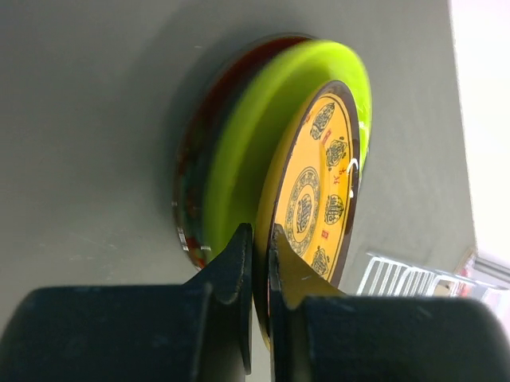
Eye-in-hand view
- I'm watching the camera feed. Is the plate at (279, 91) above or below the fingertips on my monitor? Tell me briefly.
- In the camera image, the plate at (279, 91) is above the fingertips.
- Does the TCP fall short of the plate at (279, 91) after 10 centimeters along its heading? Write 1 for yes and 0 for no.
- 0
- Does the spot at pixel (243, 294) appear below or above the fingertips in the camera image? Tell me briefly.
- In the camera image, the spot at pixel (243, 294) is below the fingertips.
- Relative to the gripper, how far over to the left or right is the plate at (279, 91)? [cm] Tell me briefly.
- That's 0.8 centimeters to the right.
